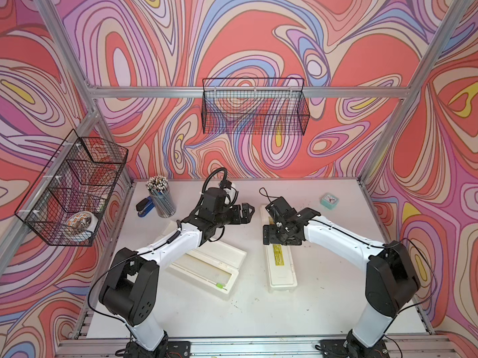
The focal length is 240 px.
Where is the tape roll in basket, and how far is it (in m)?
(82, 220), 0.743 m
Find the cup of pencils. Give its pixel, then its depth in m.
(158, 186), 0.953 m
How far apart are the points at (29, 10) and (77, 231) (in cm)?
62.4
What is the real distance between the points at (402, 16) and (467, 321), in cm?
93.1
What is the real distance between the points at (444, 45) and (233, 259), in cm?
97.9
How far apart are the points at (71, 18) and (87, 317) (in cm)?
96.0
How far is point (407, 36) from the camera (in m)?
0.795
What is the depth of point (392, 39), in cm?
80.0
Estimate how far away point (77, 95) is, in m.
0.874
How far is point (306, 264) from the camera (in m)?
0.930
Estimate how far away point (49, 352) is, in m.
0.733
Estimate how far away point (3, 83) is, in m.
0.593
